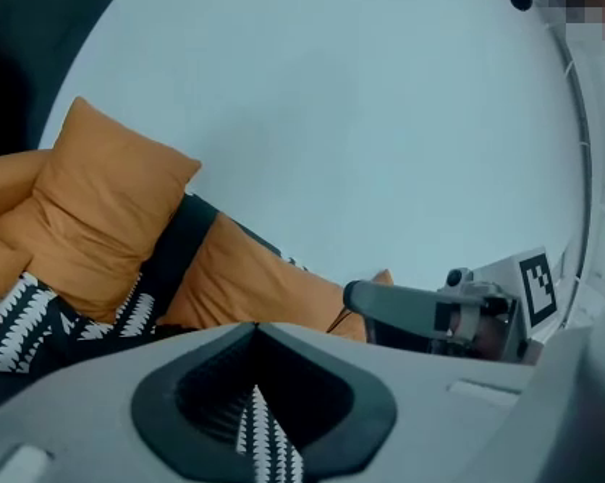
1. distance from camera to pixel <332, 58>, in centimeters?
Roughly 54.2 centimeters.
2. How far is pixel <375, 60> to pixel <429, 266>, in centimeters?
Roughly 87.4 centimeters.
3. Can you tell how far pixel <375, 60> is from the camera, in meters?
Roughly 0.574 meters.
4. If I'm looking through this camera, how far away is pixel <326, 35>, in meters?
Roughly 0.506 meters.
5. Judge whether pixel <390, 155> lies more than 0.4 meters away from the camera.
Yes.
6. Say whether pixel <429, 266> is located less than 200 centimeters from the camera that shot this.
Yes.
